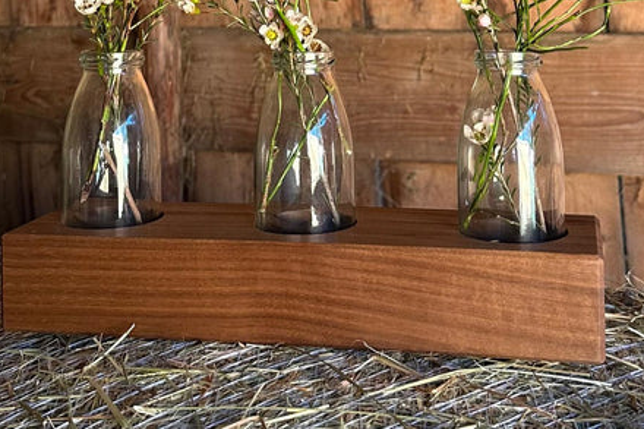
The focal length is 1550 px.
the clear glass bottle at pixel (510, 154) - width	60 mm.
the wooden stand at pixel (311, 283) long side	349 mm.
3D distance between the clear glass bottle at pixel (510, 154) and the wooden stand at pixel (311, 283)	138 mm.
